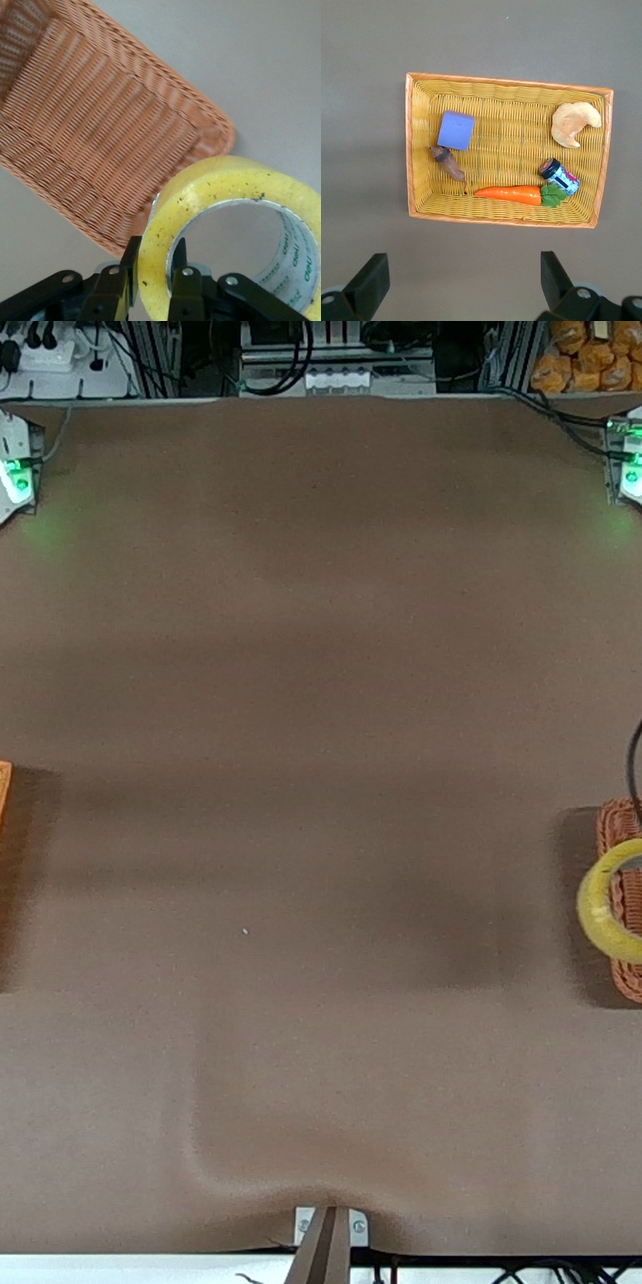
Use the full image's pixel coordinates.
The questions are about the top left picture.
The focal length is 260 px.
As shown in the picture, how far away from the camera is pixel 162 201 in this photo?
0.14 meters

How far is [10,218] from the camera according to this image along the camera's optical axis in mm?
451

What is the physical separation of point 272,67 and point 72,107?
0.30 m

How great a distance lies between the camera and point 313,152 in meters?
0.36

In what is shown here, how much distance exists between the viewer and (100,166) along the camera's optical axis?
40.8 centimetres

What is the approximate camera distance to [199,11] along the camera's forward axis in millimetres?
359

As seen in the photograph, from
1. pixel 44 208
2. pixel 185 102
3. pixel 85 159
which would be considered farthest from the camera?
pixel 44 208

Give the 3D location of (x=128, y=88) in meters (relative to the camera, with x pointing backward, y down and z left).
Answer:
(-0.382, -0.106, 0.046)

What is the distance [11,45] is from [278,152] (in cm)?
40.9

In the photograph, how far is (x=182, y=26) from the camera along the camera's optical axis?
36.5cm

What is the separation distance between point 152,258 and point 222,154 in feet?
0.69

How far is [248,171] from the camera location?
0.12 meters

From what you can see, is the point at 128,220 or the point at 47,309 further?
the point at 128,220

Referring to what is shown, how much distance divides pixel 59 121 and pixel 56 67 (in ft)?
0.26

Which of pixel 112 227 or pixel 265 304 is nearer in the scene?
pixel 265 304

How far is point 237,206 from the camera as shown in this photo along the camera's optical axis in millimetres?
393

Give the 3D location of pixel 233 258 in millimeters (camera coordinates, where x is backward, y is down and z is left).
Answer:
(-407, 157, -117)

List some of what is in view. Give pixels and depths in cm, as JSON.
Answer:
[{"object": "empty basket", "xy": [78, 133], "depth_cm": 40.5}, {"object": "tape", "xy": [225, 181], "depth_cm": 12.3}]
